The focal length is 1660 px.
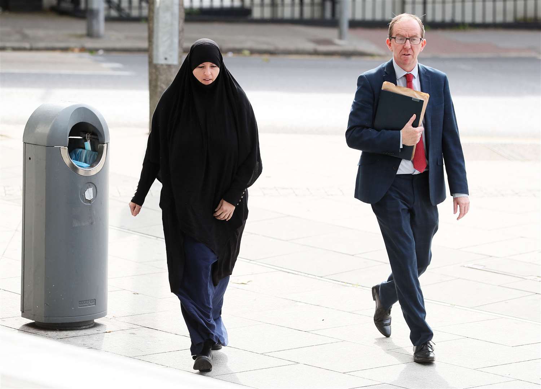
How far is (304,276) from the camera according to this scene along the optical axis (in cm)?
1148

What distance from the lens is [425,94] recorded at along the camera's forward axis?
825 cm

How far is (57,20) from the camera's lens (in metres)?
45.7

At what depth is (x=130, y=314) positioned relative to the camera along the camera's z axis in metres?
9.56

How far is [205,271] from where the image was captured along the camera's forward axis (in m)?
8.10

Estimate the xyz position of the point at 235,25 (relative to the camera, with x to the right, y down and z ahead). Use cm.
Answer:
(-98, -479, 4678)

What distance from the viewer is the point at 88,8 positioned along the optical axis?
1558 inches

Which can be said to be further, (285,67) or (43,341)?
(285,67)

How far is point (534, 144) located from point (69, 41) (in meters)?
19.1

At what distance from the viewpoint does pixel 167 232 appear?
26.7 feet

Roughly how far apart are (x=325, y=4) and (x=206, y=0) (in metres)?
3.58

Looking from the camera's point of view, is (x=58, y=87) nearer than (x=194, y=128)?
No

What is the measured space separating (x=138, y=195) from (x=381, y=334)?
179cm

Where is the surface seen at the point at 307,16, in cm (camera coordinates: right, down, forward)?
(111, -539, 5016)

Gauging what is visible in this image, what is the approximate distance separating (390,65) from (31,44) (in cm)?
2978

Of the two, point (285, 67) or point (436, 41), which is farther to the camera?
point (436, 41)

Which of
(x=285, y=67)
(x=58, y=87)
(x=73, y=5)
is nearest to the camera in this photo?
(x=58, y=87)

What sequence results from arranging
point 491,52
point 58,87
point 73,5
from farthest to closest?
point 73,5, point 491,52, point 58,87

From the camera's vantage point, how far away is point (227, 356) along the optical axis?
8406 mm

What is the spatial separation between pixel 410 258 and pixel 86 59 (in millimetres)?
26884

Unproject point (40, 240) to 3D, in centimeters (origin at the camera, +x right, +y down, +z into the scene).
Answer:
(-120, 24, 862)

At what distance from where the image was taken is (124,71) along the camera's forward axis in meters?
31.4

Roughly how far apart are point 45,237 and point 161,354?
88cm
